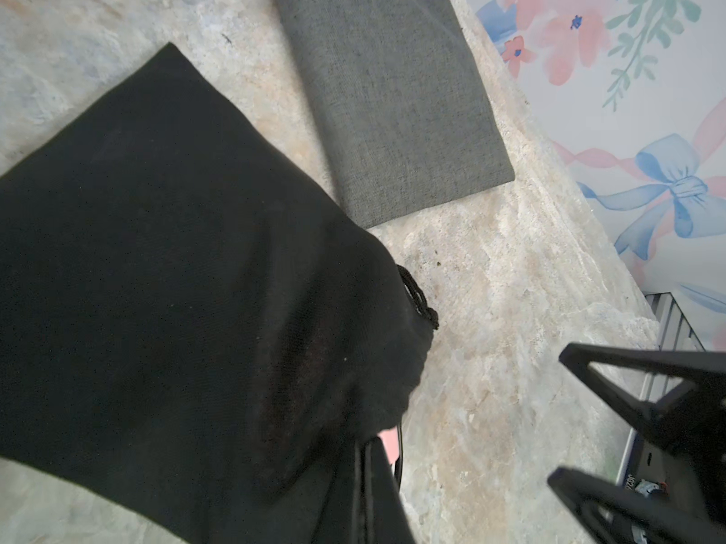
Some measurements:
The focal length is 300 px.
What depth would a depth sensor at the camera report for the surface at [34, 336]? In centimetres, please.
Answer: 14.3
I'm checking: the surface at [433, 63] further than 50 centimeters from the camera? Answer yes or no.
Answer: No.
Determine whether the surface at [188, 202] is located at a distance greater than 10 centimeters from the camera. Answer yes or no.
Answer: Yes.
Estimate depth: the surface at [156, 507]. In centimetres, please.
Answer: 15.1
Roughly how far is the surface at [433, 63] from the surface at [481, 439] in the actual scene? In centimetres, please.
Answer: 32.2
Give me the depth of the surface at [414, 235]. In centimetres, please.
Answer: 27.0
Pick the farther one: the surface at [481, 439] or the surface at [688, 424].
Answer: surface at [481, 439]
